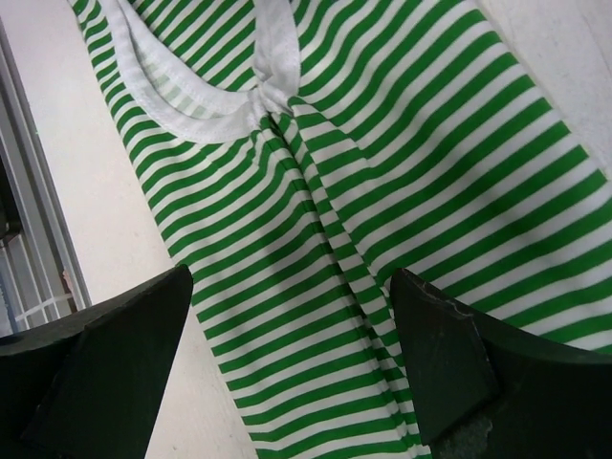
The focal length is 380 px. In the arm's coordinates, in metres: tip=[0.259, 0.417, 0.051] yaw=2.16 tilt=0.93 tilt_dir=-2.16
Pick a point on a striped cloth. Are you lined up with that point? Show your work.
Striped cloth: at (319, 147)
Where the gripper would land, going straight down: (321, 267)
Error right in the image ≈ 0.000 m
Error up in the image ≈ 0.055 m
Image right, in the arm's axes = (cos(yaw), sin(yaw)) = (cos(2.16), sin(2.16)) = (-0.556, 0.831)
Image up, in the arm's axes = (-sin(yaw), cos(yaw)) = (-0.831, -0.556)
Move = error right * image right + error up * image up = 0.000 * (-0.556, 0.831) + 0.055 * (-0.831, -0.556) = (-0.046, -0.031) m
New position = tip + move = (0.259, 0.417) + (-0.046, -0.031) = (0.213, 0.386) m
Length of the move = sqrt((-0.046)^2 + (-0.031)^2) = 0.055 m
Lined up (within 0.02 m)? 0.055 >= 0.02, so no
